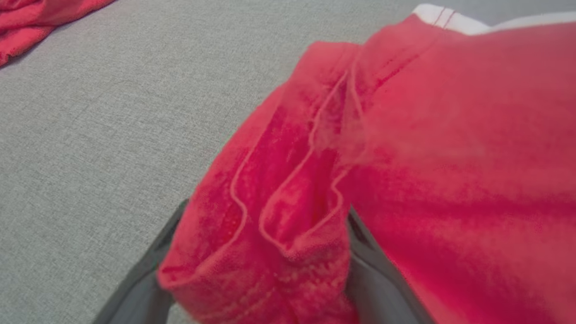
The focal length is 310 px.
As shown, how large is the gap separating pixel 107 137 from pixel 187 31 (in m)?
0.116

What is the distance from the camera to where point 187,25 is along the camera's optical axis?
0.839 ft

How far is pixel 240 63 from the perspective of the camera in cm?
20.3

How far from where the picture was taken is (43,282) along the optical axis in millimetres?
135

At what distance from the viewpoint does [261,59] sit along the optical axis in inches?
7.96

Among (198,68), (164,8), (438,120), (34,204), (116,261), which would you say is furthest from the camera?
(164,8)

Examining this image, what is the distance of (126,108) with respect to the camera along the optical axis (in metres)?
0.194

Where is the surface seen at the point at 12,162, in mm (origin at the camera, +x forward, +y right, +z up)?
(188, -182, 1)

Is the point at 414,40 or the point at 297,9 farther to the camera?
the point at 297,9

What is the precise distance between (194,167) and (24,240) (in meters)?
0.102

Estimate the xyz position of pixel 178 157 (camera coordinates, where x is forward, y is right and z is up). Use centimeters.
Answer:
(16.0, -5.8, 0.2)

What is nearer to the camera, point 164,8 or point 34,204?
point 34,204

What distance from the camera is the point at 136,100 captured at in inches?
7.77

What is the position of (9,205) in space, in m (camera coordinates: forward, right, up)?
(0.166, -0.165, -0.025)

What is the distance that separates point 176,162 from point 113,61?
138 mm

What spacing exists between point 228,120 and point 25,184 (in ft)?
0.433

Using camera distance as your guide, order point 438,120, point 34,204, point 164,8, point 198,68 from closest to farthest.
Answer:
1. point 438,120
2. point 34,204
3. point 198,68
4. point 164,8

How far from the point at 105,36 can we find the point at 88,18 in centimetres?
6.0

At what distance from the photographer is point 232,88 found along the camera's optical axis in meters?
0.187

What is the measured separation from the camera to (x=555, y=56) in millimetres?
108

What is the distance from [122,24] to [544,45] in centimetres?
30.7

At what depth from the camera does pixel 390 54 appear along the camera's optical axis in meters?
0.128
